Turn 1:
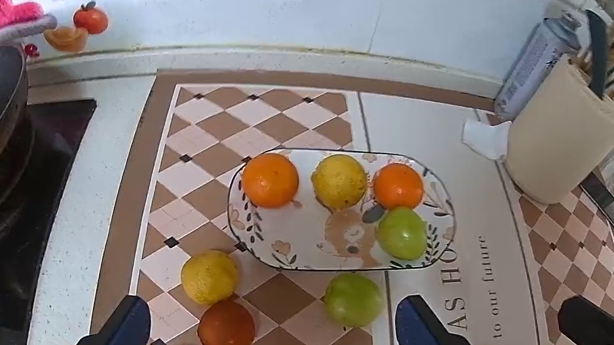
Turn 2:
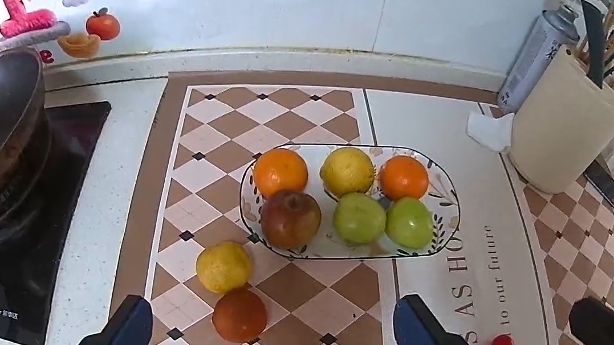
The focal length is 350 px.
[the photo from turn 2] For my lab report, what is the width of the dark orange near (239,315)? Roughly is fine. About 54 millimeters, judging by the image.
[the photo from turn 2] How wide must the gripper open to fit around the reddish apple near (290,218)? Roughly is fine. About 65 millimeters across.
